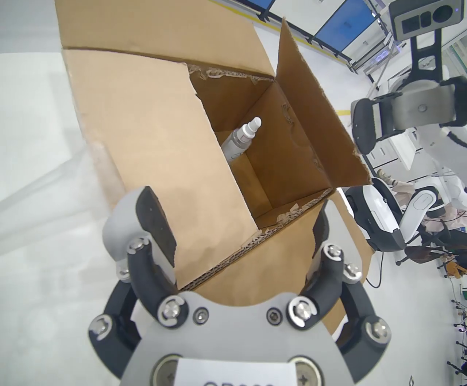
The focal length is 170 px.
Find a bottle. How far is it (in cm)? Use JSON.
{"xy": [240, 136], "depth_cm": 28.2}
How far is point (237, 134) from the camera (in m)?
0.285
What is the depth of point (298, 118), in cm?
30.8
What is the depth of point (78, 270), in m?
0.214
